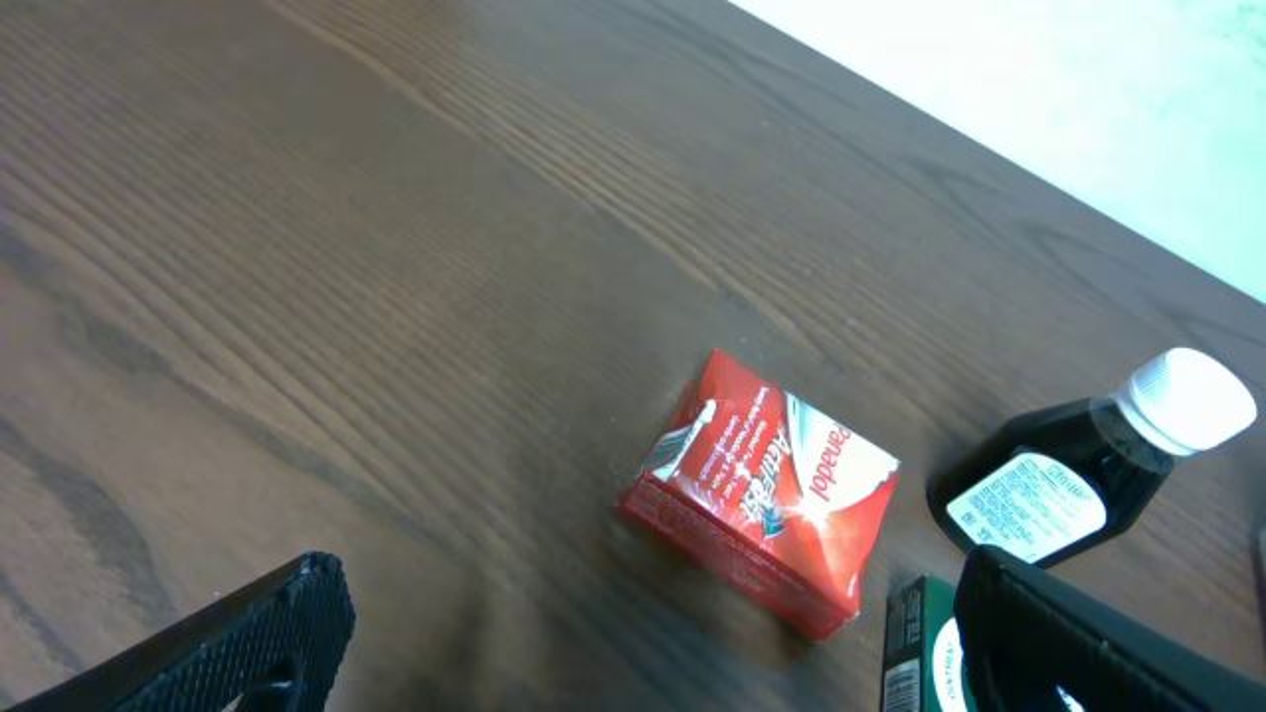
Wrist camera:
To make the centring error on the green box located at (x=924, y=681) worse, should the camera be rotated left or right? Left
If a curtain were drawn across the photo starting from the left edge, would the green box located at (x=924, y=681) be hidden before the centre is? No
